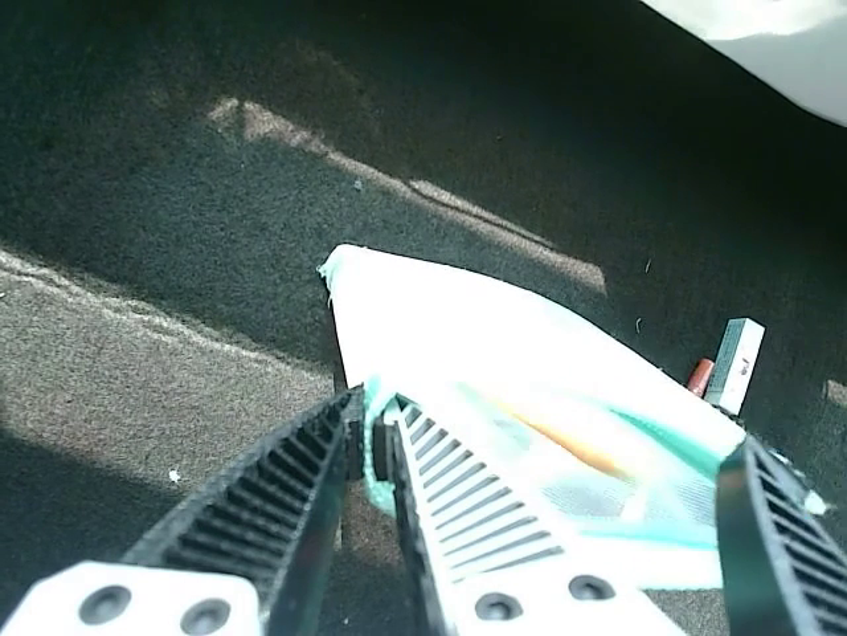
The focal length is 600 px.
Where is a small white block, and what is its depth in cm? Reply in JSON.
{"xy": [737, 362], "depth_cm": 35.7}
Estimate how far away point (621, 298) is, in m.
0.35
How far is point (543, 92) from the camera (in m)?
0.35
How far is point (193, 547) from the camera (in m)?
0.09
